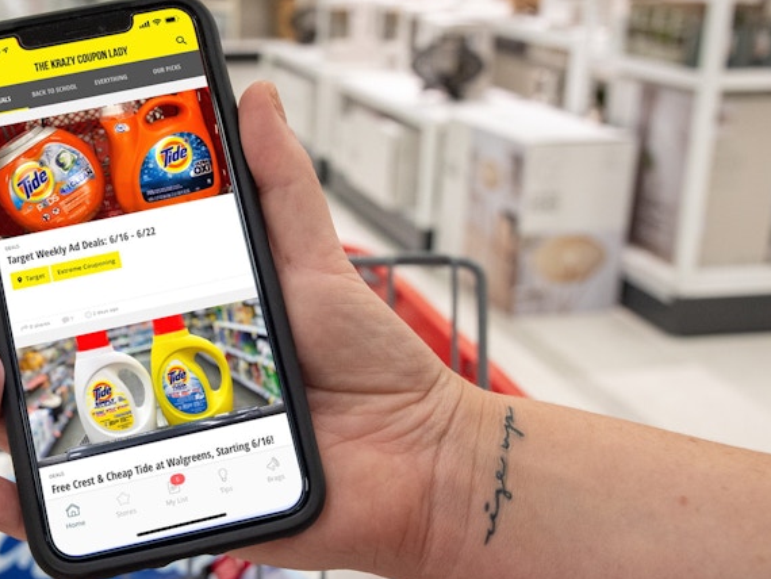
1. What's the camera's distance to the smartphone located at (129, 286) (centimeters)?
Roughly 43.3 cm from the viewpoint.
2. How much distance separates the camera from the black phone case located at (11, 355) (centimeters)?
About 42.6 cm from the camera.
